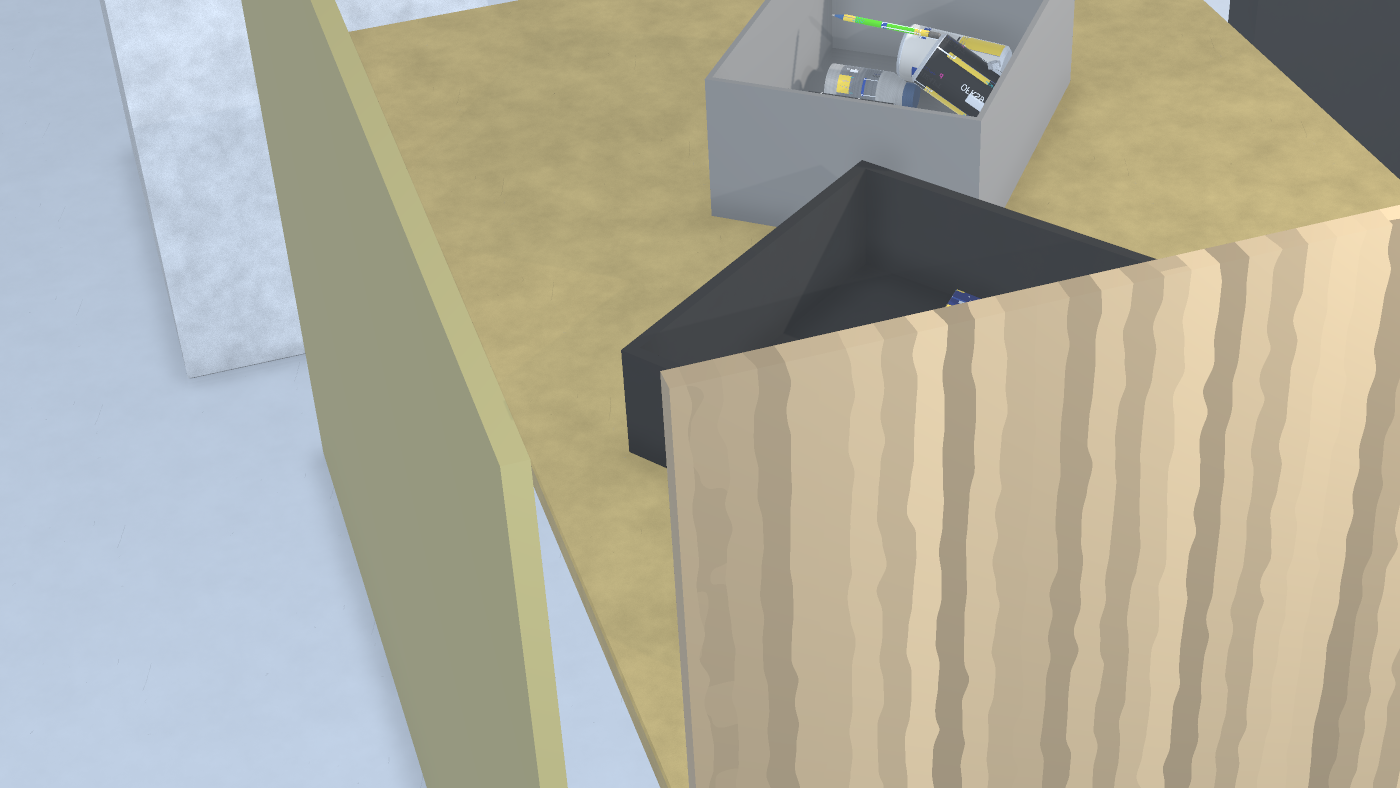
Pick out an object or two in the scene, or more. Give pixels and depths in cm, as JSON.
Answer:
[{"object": "pen", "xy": [889, 25], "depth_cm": 265.7}]

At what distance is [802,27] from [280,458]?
1.060 metres

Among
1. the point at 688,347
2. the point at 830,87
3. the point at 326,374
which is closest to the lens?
the point at 688,347

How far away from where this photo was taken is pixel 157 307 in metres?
3.621

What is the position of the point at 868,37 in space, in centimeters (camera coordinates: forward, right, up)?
(281.1, 20.3, 43.0)

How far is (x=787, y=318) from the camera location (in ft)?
7.746

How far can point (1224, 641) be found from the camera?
5.867 ft

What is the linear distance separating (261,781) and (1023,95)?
1210 mm

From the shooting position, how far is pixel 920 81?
262.1 centimetres

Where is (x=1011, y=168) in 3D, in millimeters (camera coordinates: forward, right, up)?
(2534, 339, 245)

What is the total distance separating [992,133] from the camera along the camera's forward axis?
2.415 m

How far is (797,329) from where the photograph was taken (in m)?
2.368

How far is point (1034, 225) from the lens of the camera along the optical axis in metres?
2.288

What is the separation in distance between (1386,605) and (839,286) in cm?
77.0

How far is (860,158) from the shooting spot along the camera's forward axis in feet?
7.993

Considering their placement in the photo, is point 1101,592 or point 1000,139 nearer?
point 1101,592

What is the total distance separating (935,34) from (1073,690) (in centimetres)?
107.9

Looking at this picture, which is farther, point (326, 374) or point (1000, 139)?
point (326, 374)
